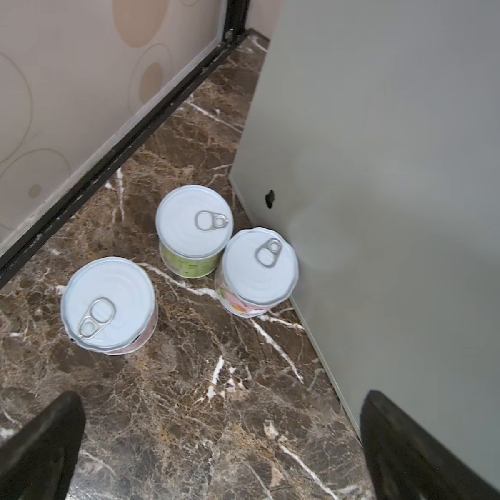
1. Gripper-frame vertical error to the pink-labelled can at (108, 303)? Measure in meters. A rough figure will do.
down 0.06 m
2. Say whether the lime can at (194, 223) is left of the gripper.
yes
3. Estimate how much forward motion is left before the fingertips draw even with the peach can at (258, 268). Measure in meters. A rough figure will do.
0.17 m
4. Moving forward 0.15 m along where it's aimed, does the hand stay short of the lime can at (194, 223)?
yes
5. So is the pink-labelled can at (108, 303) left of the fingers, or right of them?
left
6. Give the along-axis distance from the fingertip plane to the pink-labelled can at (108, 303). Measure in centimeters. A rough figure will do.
13 cm
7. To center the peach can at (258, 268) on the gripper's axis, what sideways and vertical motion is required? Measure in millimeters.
right 40 mm, then down 48 mm
